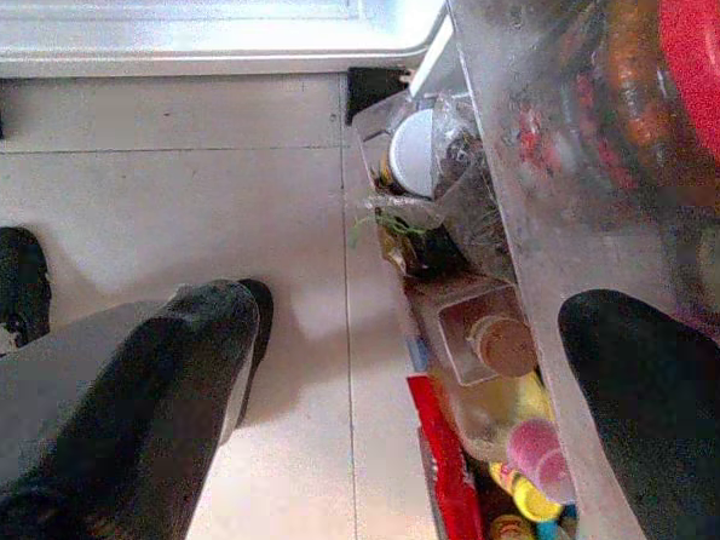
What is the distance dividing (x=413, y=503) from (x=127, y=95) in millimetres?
635

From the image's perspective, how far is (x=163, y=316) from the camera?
0.257 ft

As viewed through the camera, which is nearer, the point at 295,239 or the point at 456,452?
the point at 456,452

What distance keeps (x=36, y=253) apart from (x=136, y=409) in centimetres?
64.6

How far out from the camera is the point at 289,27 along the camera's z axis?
0.541 m

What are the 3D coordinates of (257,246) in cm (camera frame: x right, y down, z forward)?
(-13.0, -3.0, 62.2)

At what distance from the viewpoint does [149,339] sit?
7.2 centimetres

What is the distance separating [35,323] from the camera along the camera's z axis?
0.590 meters

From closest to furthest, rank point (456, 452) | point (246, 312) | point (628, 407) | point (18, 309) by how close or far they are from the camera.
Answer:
point (628, 407) < point (246, 312) < point (456, 452) < point (18, 309)

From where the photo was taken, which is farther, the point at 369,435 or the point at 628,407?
the point at 369,435

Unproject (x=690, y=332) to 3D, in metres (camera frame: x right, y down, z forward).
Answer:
(0.051, 0.010, 0.075)

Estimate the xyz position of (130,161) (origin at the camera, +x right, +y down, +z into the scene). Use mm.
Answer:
(-279, -132, 596)

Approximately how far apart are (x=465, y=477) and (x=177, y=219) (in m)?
0.444

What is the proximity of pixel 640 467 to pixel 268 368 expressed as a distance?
0.595m

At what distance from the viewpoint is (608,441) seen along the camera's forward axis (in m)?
0.088

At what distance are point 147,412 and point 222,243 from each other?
1.889 feet

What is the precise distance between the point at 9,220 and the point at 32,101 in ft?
0.478

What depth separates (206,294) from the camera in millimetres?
91

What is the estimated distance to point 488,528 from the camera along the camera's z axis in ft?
1.232

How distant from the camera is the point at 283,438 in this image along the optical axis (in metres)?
0.650

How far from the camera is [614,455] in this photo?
86mm

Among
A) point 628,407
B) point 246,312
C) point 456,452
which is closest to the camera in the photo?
point 628,407
